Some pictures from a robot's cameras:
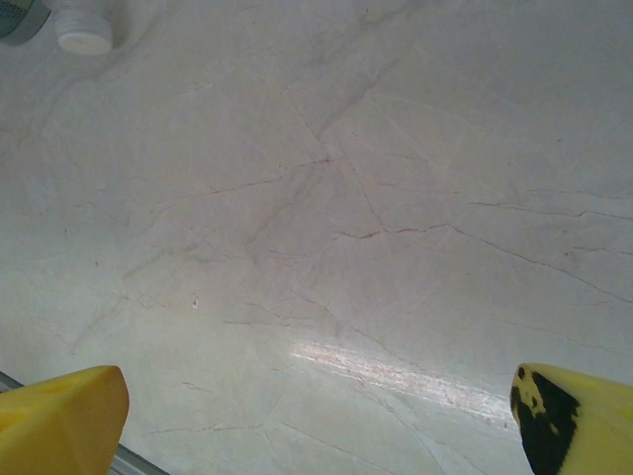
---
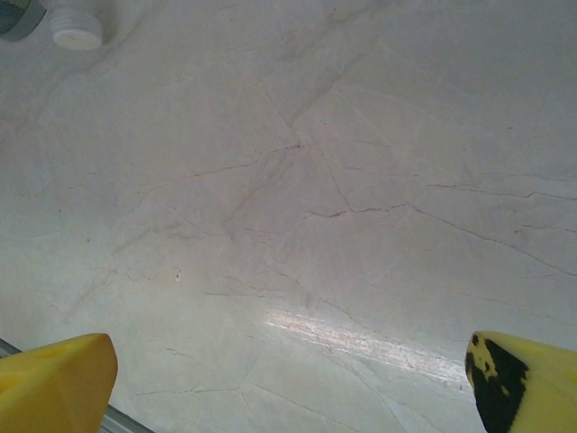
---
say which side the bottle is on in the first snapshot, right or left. Left
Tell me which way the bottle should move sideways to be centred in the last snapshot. Right
